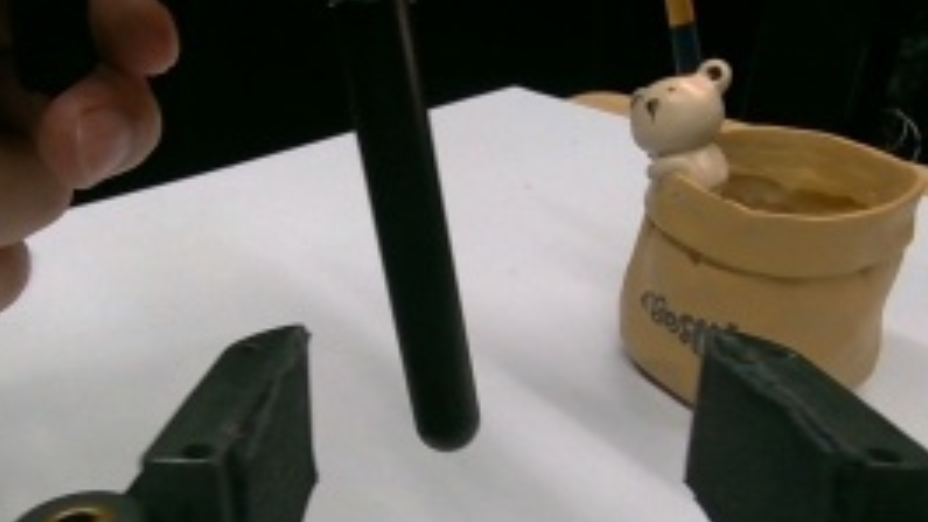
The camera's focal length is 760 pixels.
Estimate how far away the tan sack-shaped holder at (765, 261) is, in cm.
22.3
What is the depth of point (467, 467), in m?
0.24
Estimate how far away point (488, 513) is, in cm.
22.5
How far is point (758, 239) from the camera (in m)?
0.21
